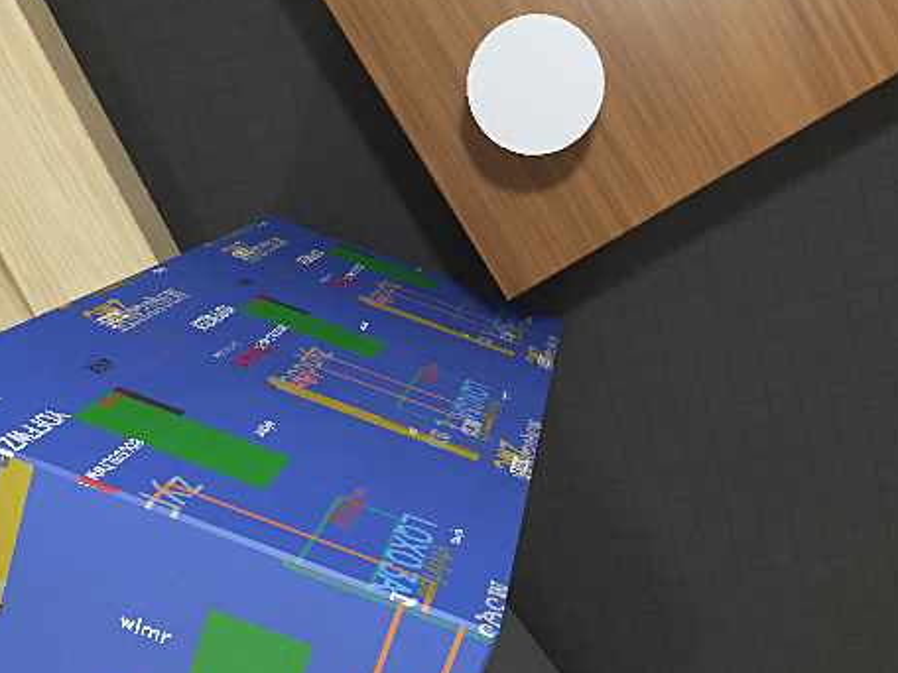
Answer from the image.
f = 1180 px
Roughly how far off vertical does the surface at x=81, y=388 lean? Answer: 0 deg
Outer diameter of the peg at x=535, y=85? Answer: 0.035 meters
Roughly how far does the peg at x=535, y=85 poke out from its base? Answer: 0.029 meters
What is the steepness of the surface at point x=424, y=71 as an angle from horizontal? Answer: 0 deg
